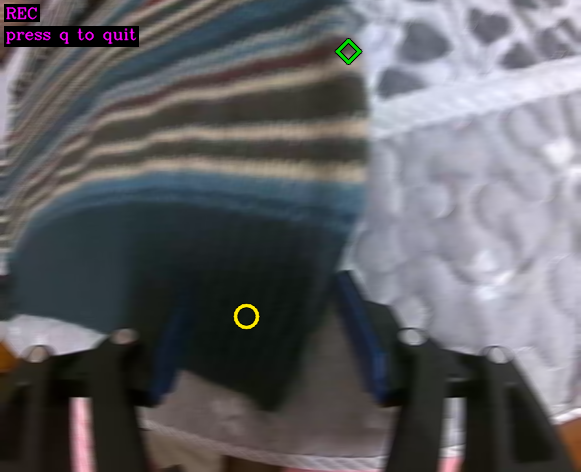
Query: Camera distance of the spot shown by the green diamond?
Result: 117 millimeters.
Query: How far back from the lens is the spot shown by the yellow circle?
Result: 140 millimeters.
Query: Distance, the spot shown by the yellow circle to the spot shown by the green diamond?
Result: 129 millimeters.
